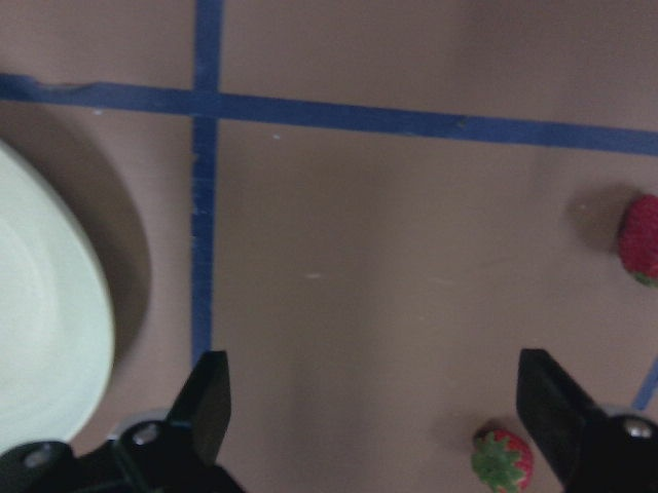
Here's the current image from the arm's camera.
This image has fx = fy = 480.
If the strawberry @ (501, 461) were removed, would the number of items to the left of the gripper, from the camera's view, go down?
No.
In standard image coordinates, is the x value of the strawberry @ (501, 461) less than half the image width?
No.
